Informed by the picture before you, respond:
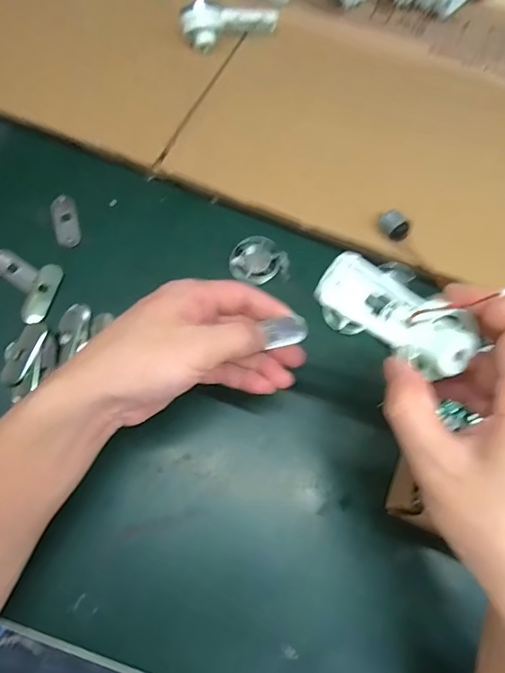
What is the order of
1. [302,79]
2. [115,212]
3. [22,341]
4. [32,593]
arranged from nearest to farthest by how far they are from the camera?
1. [32,593]
2. [22,341]
3. [115,212]
4. [302,79]

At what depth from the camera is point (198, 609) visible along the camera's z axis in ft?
0.987

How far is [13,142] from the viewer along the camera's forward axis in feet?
1.353

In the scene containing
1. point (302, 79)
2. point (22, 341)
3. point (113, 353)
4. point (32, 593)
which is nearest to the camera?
point (113, 353)

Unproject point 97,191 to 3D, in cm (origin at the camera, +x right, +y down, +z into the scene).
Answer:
(-13.4, -12.6, 39.6)

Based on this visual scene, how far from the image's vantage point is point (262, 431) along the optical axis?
334mm

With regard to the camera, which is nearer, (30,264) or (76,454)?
(76,454)

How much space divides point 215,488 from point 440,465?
168mm

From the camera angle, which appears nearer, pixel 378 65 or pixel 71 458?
pixel 71 458

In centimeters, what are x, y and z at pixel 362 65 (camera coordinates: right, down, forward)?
(11.5, -28.3, 47.7)

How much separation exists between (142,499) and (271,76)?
1.349 feet

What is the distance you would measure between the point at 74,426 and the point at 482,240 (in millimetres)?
455

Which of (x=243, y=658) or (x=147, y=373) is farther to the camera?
(x=243, y=658)

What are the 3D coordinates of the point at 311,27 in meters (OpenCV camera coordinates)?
(0.061, -0.321, 0.475)

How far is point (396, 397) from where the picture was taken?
224mm

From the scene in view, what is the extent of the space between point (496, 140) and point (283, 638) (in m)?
0.496

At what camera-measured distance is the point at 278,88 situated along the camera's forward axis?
459 millimetres

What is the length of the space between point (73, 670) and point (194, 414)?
0.960 ft

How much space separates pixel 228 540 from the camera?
1.034 feet

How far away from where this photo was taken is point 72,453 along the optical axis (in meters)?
0.251

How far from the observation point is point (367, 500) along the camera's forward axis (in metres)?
0.321

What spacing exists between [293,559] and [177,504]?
0.286 ft

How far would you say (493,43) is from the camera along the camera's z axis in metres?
0.482
